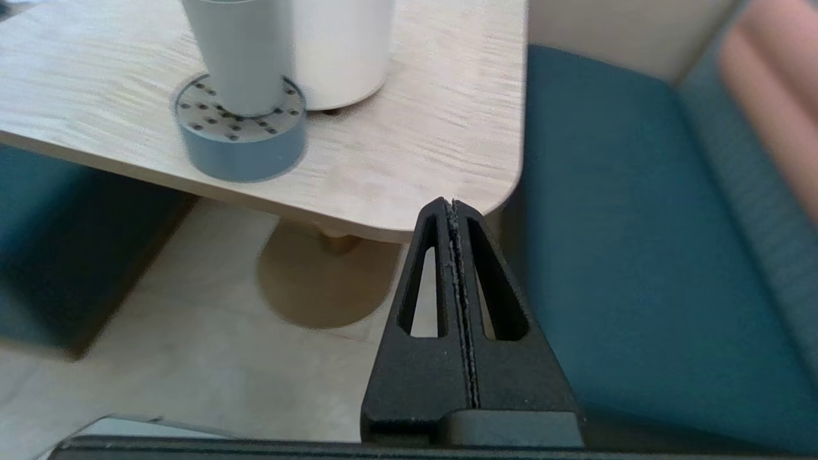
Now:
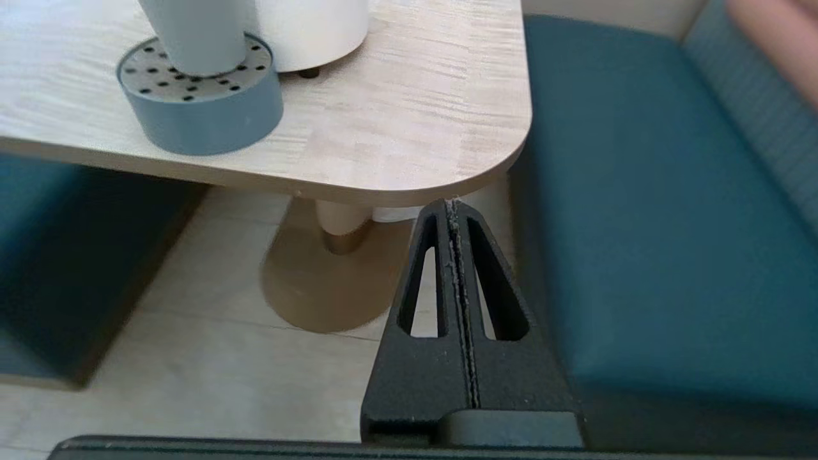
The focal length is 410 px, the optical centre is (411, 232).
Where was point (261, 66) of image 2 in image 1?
[294, 111]
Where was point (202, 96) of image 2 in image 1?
[245, 136]
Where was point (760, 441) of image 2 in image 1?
out of view
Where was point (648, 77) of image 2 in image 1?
[638, 119]
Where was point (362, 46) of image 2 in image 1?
[379, 89]
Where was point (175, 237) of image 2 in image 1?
[177, 223]
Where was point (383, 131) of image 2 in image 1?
[391, 174]
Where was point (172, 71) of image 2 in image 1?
[219, 109]
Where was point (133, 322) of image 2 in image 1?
[131, 302]
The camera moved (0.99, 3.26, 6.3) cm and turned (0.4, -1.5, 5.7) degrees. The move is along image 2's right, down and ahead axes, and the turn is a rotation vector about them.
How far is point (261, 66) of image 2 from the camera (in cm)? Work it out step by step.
Same point in image 1: (294, 111)
Lens distortion: small
With the camera's turn undone = (294, 111) rotated by (-0.4, 1.5, -5.7) degrees = (295, 127)
Shift in y = 127 - 66 = 61 px
Pixels from centre = 127 - 232 = -105 px
Depth = (focal length * move down - pixels from centre * move ahead) / shift = (410 * 3.26 - (-105) * 6.3) / 61 = (1336.6 - (-661.5)) / 61 = 1998.1 / 61 = 32.8 cm
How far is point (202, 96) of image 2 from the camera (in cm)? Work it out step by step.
Same point in image 1: (245, 136)
Lens distortion: small
With the camera's turn undone = (245, 136) rotated by (-0.4, 1.5, -5.7) degrees = (249, 156)
Shift in y = 156 - 96 = 60 px
Pixels from centre = 156 - 232 = -76 px
Depth = (focal length * move down - pixels from centre * move ahead) / shift = (410 * 3.26 - (-76) * 6.3) / 60 = (1336.6 - (-478.8)) / 60 = 1815.4 / 60 = 30.3 cm
